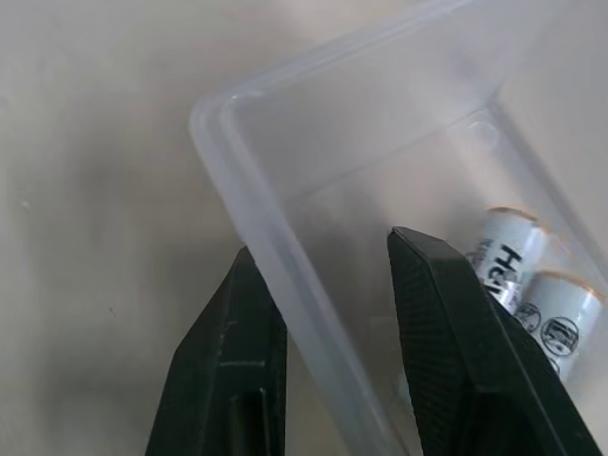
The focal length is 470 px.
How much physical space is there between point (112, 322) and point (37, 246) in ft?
0.086

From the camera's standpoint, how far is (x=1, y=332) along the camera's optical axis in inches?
3.96

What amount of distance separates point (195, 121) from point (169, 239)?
0.030 metres

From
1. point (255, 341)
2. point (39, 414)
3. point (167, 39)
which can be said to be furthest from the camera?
point (167, 39)

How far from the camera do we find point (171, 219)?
110 mm

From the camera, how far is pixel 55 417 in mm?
96

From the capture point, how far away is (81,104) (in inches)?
4.66

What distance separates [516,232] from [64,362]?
0.113 metres

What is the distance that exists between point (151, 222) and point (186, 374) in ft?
0.179

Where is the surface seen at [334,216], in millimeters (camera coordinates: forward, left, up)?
(129, -8, 3)

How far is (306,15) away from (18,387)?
12.2 cm

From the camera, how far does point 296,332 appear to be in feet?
0.231

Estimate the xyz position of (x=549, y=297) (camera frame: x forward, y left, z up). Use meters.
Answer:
(0.116, -0.061, -0.017)

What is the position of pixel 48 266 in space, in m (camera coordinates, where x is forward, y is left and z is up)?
(0.106, 0.059, -0.009)

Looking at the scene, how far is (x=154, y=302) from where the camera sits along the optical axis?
105mm

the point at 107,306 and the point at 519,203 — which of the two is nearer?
the point at 107,306

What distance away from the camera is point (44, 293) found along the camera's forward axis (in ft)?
0.342

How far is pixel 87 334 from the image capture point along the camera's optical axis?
102 mm

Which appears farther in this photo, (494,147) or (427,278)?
(494,147)

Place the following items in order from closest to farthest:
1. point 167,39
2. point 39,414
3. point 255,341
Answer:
1. point 255,341
2. point 39,414
3. point 167,39

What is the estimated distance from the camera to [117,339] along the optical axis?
102mm

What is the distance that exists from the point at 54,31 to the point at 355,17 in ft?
0.282

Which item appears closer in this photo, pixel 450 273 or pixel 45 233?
pixel 450 273
